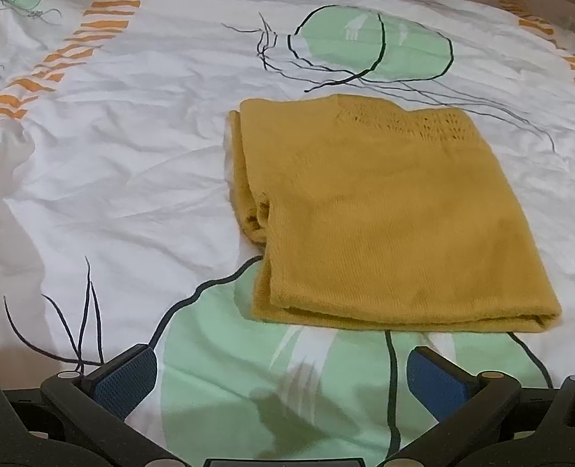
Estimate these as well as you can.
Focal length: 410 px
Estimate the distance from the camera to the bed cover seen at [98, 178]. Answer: 28.7 centimeters
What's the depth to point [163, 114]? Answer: 35.6 centimeters
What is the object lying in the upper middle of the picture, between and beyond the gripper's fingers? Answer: A folded mustard-yellow cloth or garment
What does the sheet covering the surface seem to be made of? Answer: It seems to be made of fabric.
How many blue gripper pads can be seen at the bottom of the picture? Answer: There are two blue gripper pads.
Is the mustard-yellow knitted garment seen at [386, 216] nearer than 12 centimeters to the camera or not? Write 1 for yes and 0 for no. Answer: 0
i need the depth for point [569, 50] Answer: 63.9 centimeters
